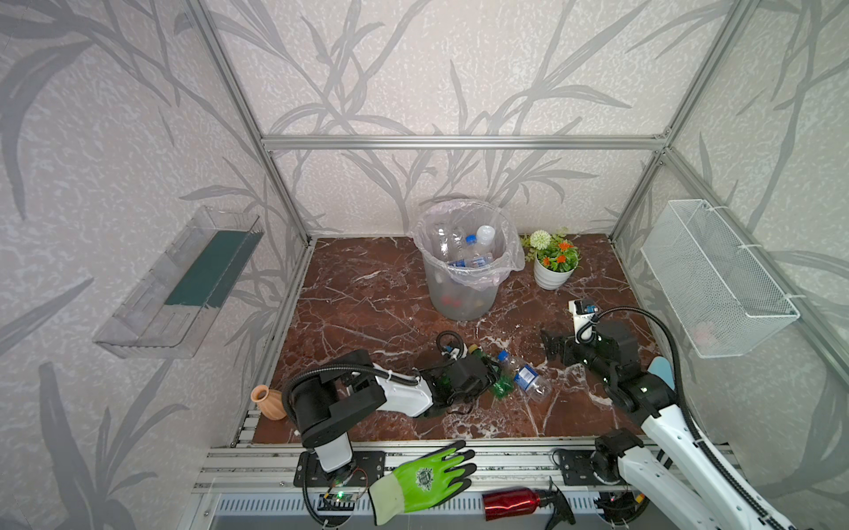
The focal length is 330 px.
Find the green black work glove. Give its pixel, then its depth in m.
(432, 479), 0.722 m
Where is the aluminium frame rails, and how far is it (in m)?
(484, 451), 0.784 m
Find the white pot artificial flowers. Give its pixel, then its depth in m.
(556, 258), 0.973 m
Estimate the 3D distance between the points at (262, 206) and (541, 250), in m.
0.880
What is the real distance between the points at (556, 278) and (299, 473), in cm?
85.1
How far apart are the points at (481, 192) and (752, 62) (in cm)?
71.5
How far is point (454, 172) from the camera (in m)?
1.065
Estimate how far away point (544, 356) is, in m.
0.936
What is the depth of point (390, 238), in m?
1.232
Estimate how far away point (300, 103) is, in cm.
88.9
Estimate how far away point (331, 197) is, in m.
1.129
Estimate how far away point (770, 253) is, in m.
0.685
